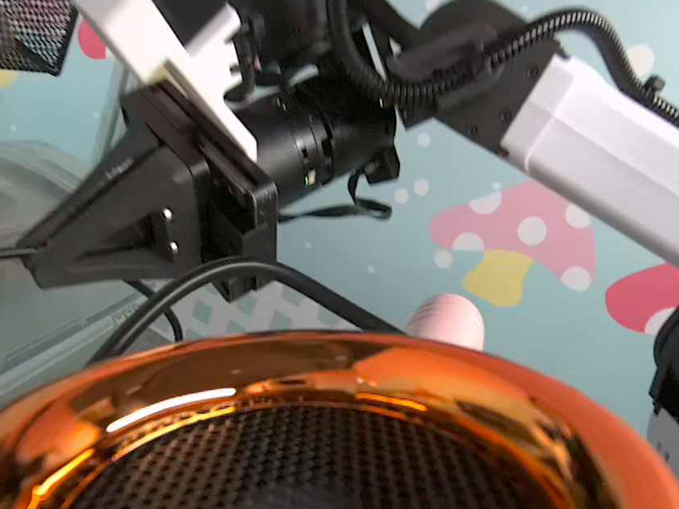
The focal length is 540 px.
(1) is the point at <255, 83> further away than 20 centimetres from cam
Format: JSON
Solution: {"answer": true}
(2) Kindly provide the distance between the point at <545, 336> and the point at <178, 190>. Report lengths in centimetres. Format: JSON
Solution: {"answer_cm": 57.8}
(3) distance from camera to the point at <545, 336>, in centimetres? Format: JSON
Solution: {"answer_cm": 69.8}
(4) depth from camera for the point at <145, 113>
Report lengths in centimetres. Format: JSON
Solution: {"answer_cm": 24.7}
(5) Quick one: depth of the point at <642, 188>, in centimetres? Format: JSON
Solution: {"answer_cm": 30.3}
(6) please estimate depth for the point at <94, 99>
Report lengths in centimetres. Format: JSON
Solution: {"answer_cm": 75.4}
